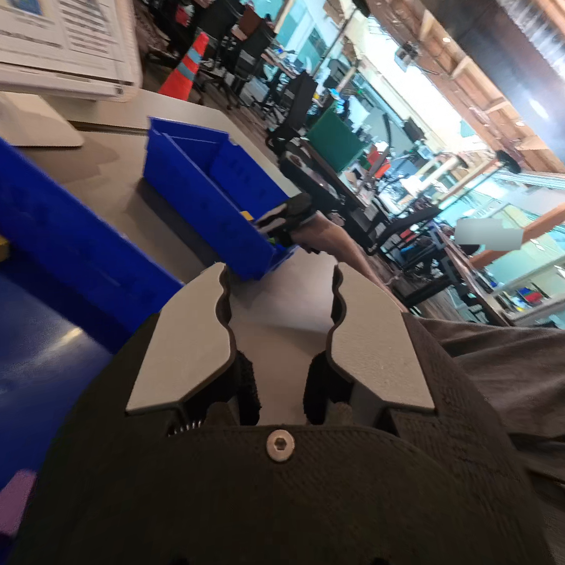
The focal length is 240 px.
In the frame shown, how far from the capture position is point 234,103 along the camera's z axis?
3.78 metres

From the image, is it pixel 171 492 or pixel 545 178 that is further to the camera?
pixel 545 178

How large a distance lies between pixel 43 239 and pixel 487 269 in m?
5.75

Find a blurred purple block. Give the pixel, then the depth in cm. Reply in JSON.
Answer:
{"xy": [15, 504], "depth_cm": 14.4}

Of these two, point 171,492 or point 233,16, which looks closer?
point 171,492

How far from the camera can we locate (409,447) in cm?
4.9

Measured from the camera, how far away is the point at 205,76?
11.279 feet

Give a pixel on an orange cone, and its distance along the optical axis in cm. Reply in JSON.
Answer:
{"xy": [186, 67], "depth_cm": 171.9}

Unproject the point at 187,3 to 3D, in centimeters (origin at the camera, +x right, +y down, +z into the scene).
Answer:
(-92.6, -271.1, 230.5)

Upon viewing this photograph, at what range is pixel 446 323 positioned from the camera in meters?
0.46

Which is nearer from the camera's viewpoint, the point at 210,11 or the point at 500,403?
the point at 500,403

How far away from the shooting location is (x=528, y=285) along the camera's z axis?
4.05m

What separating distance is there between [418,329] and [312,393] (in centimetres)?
30.8

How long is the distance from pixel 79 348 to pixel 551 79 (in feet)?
16.15

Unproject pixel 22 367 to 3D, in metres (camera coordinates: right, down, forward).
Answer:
(-0.217, 0.071, 0.197)

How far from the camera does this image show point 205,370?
0.07m

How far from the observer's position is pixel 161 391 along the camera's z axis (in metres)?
0.06

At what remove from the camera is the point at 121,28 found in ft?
1.08
